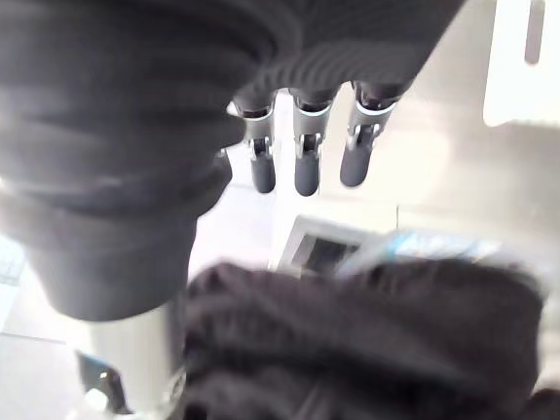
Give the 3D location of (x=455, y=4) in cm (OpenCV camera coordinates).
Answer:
(4.1, -4.8, 7.9)

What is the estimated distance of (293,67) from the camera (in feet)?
0.279

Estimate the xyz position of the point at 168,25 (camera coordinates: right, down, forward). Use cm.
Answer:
(-1.7, -2.8, 4.8)

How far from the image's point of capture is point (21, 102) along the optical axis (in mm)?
45

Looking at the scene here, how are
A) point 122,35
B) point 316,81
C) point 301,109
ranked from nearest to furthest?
1. point 122,35
2. point 316,81
3. point 301,109

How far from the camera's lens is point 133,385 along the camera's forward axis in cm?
8.6

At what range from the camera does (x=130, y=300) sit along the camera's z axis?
7.1 cm

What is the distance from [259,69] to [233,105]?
0.297ft

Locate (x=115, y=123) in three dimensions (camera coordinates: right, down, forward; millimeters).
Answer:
(-27, -14, 50)

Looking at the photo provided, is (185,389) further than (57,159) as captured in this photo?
Yes

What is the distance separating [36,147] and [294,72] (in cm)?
6.5

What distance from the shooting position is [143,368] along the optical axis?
3.32 inches

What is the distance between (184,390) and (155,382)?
0.075 ft

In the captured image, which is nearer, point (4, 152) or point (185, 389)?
point (4, 152)

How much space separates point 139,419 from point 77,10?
0.360ft

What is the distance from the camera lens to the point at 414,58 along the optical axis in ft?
0.299

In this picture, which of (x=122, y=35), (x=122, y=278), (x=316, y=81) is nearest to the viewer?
(x=122, y=35)

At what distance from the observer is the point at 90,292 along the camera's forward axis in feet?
0.218

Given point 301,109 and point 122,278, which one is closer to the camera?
point 122,278

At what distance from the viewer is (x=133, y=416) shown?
92mm

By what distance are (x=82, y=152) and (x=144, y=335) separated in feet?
0.173

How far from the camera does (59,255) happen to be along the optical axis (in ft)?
0.194

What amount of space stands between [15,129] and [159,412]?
0.094m
